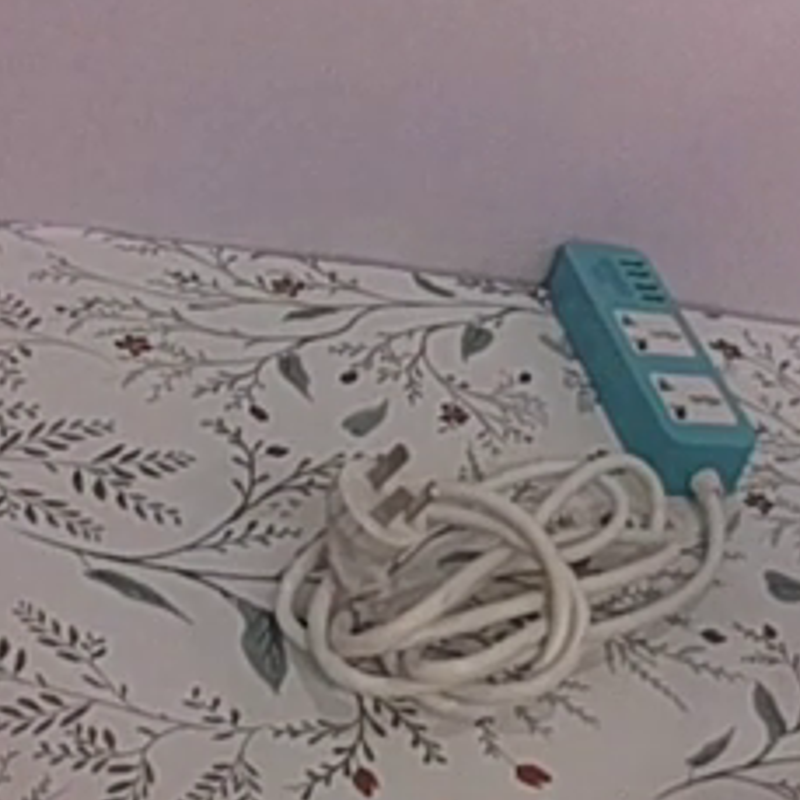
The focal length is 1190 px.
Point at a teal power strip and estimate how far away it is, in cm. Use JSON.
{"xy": [668, 403], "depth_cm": 52.5}
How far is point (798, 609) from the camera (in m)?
0.487
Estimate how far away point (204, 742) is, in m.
0.355
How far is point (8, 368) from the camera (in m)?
0.462
